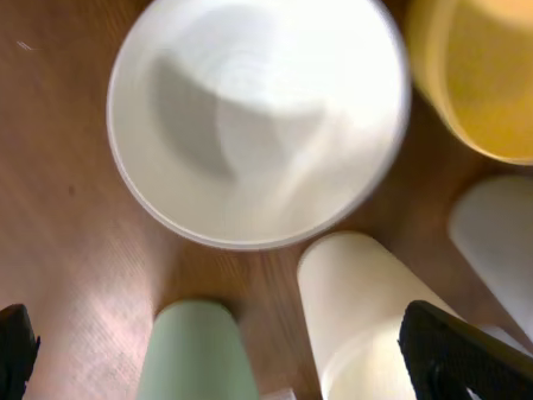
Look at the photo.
If the image were rotated by two quarter turns, would the yellow bowl @ <503, 26> sit on the left or right?
Answer: left
Trimming one side off the image so that the part of the yellow bowl @ <503, 26> is cut out, which side goes, the right or left?
Answer: right
